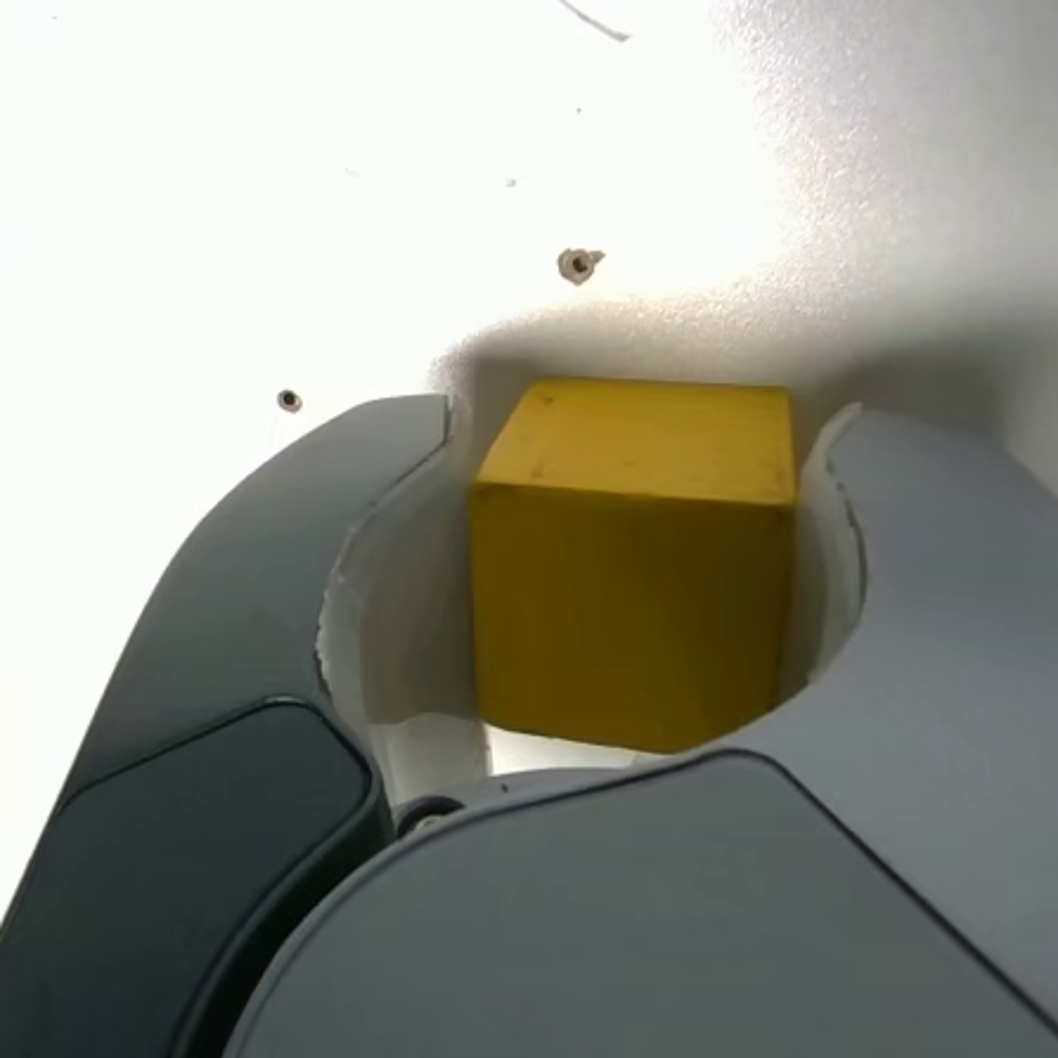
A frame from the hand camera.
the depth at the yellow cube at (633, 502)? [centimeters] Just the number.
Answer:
11.1
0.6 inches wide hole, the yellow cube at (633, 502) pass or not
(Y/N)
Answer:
N
